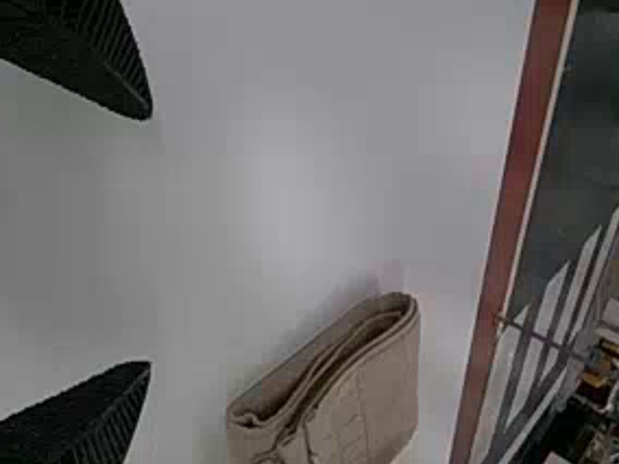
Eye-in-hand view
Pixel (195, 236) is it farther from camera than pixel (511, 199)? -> no
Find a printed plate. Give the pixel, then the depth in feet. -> I don't see any printed plate in this image.
